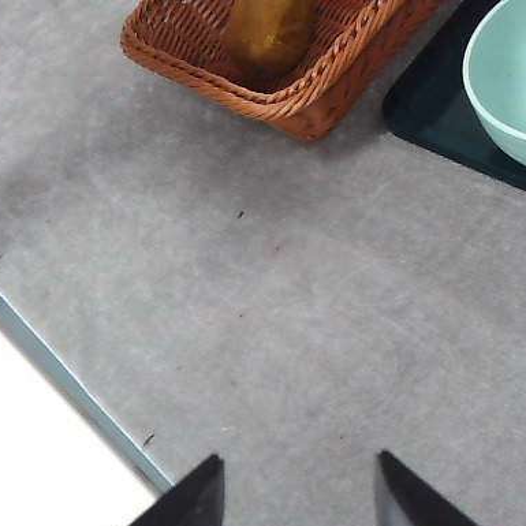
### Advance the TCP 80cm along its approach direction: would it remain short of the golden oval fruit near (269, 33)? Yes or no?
No.

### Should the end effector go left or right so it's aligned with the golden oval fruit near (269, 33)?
That's left.

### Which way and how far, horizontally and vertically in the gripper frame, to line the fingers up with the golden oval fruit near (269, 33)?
Move the gripper 1.8cm left and 10.4cm up.

